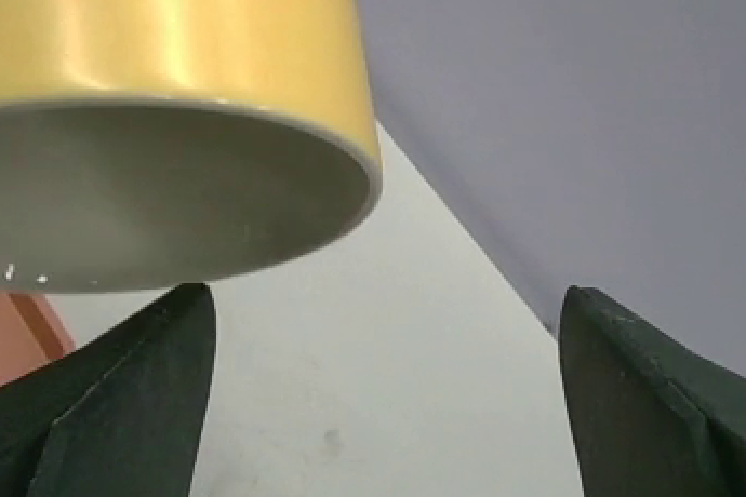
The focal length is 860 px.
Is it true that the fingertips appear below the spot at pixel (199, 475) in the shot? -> No
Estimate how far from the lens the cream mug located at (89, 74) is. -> Approx. 9.9 cm
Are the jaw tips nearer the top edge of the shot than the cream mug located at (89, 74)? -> No
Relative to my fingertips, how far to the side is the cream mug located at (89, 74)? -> 3.4 cm to the left
